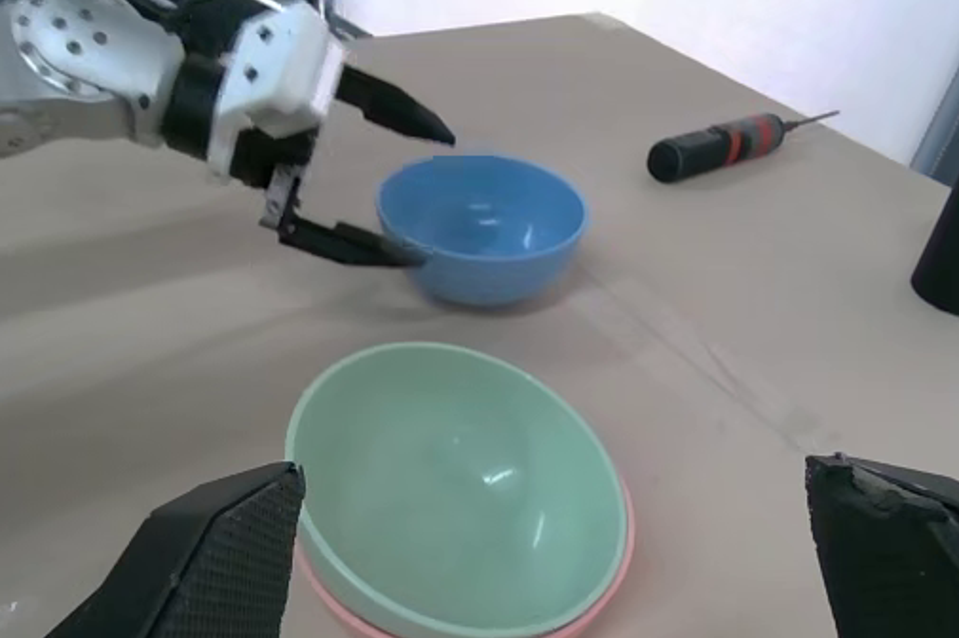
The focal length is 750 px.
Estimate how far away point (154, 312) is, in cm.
43.0
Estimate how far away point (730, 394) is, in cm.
43.2
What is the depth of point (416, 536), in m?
0.328
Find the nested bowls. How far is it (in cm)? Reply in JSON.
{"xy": [456, 485], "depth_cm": 34.5}
